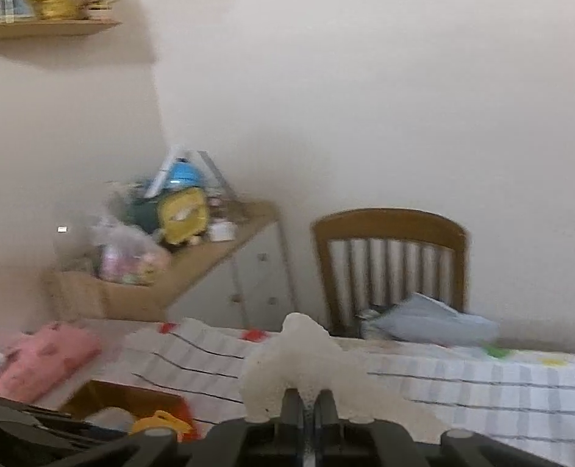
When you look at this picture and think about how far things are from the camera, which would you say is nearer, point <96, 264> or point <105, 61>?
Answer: point <96, 264>
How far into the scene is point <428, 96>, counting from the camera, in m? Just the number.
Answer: 1.121
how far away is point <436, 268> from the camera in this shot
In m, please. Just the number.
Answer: 1.144
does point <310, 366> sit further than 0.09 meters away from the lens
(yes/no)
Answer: yes
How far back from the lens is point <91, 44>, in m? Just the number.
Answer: 1.142
